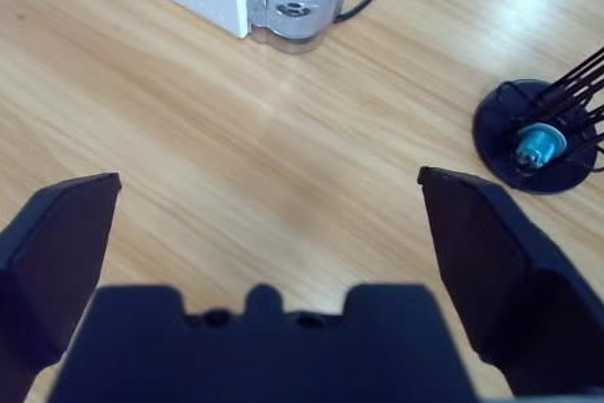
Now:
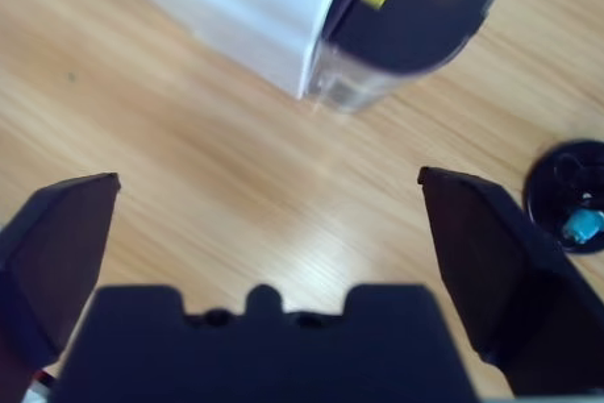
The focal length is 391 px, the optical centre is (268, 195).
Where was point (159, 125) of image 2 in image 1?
[101, 61]
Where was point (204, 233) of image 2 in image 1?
[135, 168]
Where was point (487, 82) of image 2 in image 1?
[425, 30]
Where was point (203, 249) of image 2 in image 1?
[132, 184]
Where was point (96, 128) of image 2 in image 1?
[36, 63]
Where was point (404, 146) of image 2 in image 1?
[350, 87]
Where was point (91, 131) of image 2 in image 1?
[30, 65]
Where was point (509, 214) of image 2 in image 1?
on the gripper
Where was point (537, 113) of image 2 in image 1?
[476, 58]
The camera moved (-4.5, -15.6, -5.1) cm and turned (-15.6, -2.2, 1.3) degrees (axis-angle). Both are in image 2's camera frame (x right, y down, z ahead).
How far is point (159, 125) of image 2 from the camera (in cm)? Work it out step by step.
Match in image 1: (101, 61)
Lens distortion: small
Without the rotation = (101, 61) rotated by (15.6, 2.2, -1.3) degrees = (91, -66)
Disparity in y = -66 - 125 = -191 px
Pixels from centre = -66 - 195 = -261 px
Depth = (focal length * move down - pixels from centre * move ahead) / disparity = (391 * (-15.6) - (-261) * (-5.1)) / (-191) = (-6099.6 - 1331.1) / (-191) = -7430.7 / (-191) = 38.9 cm
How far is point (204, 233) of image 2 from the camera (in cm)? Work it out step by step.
Match in image 1: (135, 168)
Lens distortion: small
Without the rotation = (135, 168) rotated by (15.6, 2.2, -1.3) degrees = (143, 60)
Disparity in y = 60 - 233 = -173 px
Pixels from centre = 60 - 195 = -135 px
Depth = (focal length * move down - pixels from centre * move ahead) / disparity = (391 * (-15.6) - (-135) * (-5.1)) / (-173) = (-6099.6 - 688.5) / (-173) = -6788.1 / (-173) = 39.2 cm
